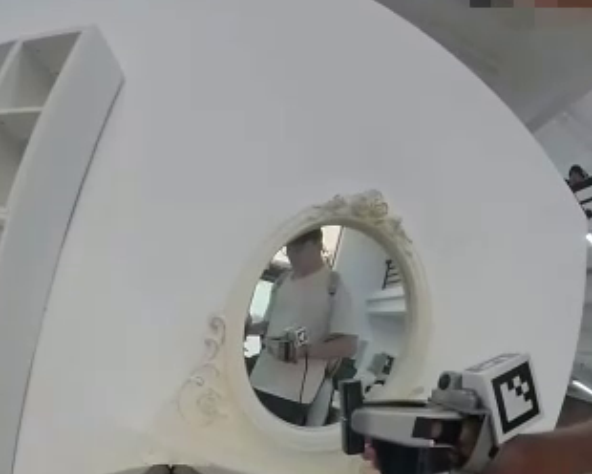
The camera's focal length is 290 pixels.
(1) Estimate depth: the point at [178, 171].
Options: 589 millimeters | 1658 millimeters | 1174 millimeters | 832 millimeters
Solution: 832 millimeters
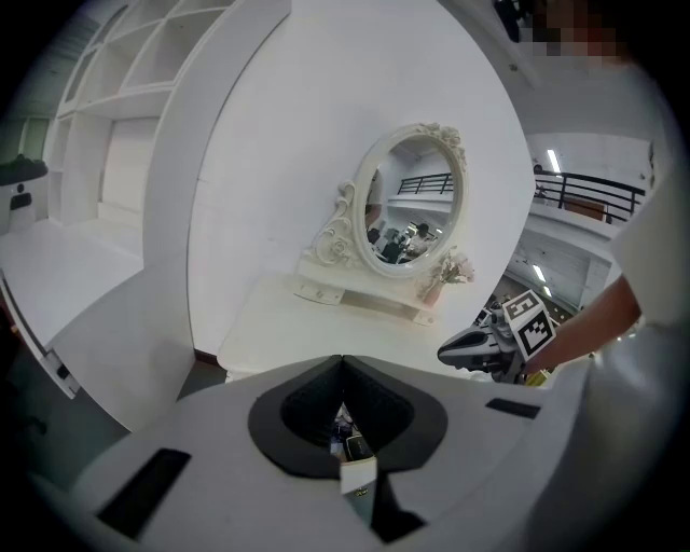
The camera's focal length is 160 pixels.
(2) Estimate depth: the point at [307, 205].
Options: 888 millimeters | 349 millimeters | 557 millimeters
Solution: 557 millimeters
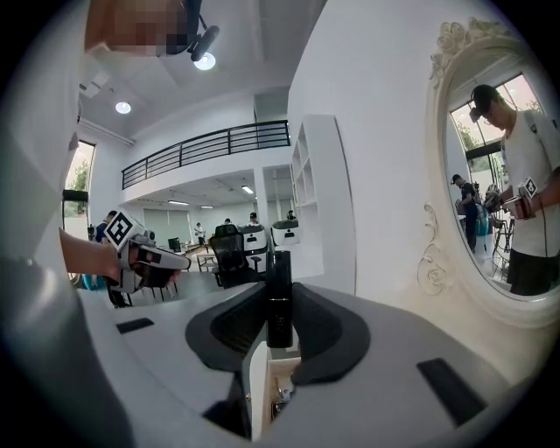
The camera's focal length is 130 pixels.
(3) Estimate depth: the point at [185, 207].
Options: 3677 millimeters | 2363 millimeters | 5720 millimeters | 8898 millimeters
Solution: 5720 millimeters
